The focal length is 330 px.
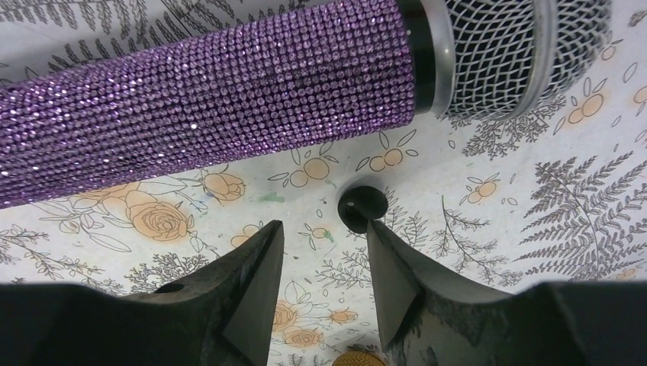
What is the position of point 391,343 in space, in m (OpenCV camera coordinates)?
(0.019, 0.045, 0.095)

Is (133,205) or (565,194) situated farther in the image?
(565,194)

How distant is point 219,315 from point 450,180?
14.0 cm

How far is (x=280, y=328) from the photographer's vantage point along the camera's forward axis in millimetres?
238

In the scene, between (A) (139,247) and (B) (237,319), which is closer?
(B) (237,319)

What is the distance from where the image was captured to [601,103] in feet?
0.502

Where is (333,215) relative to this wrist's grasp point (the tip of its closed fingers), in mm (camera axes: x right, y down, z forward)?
(5, -3, 26)

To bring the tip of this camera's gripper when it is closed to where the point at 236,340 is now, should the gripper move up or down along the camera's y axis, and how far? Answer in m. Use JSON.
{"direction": "down", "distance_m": 0.017}

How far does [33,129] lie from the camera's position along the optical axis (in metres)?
0.090

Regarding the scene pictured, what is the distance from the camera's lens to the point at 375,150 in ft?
0.503

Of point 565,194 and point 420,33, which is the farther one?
point 565,194

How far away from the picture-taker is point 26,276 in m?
0.174

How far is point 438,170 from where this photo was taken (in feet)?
0.543

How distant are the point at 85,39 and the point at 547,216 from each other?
0.797 feet

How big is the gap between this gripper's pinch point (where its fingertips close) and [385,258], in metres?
0.051

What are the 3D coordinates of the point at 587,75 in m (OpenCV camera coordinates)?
(0.115, -0.049, 0.143)

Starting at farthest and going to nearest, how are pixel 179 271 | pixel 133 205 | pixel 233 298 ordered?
pixel 179 271
pixel 133 205
pixel 233 298

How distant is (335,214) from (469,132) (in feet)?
0.253

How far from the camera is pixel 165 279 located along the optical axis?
0.623 feet

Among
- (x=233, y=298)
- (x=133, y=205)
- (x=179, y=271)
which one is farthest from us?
(x=179, y=271)

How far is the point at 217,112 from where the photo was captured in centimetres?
8.9

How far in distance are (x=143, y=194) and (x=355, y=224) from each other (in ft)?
0.335

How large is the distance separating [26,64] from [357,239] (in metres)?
0.160

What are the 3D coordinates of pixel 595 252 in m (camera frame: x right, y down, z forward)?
(0.190, 0.047, 0.230)

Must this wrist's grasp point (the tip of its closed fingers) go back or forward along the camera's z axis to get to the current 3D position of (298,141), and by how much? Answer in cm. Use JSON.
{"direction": "back", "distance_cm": 5.0}

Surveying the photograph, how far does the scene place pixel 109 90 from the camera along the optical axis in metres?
0.089

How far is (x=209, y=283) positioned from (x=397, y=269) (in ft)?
0.157
